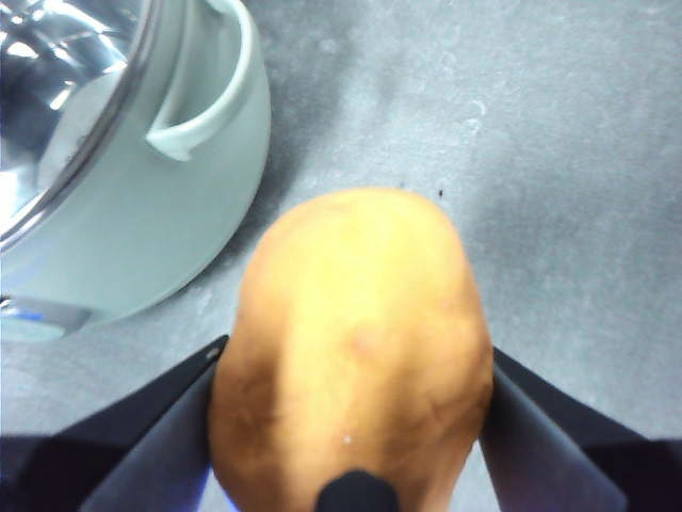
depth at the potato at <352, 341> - 8.3 cm
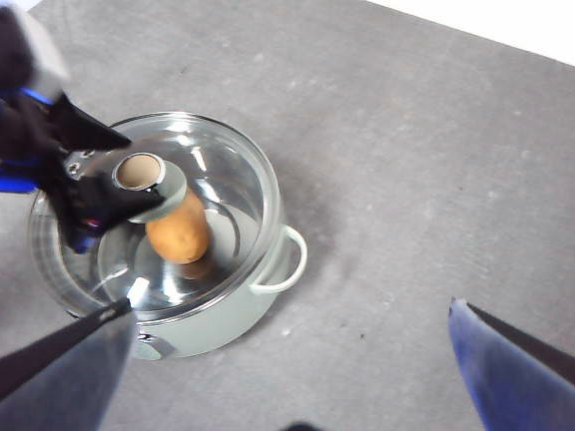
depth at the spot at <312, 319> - 51.7 cm
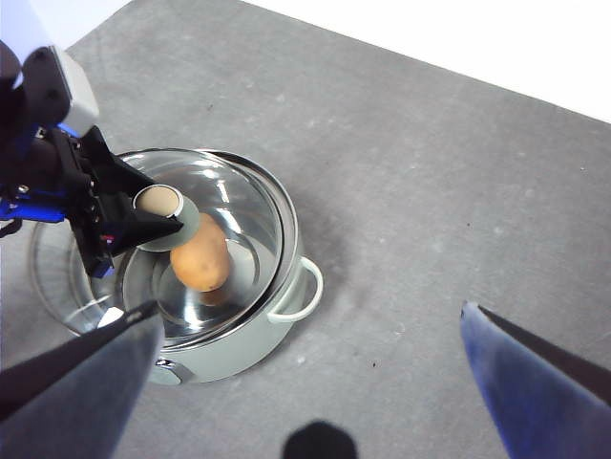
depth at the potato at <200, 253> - 46.8 cm
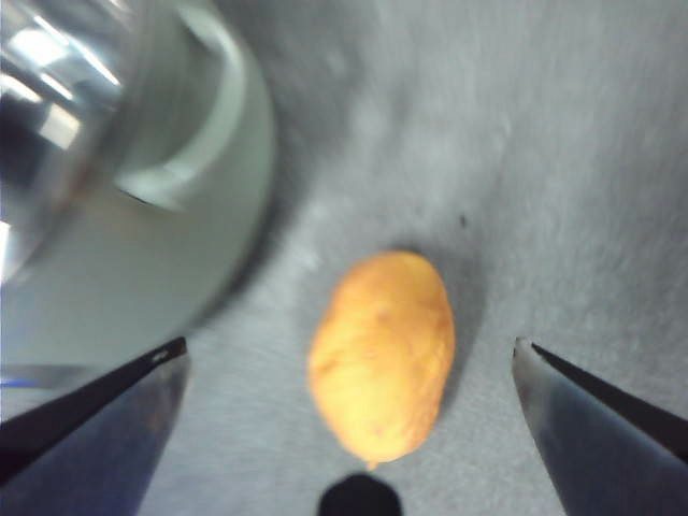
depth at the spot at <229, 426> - 27.3 cm
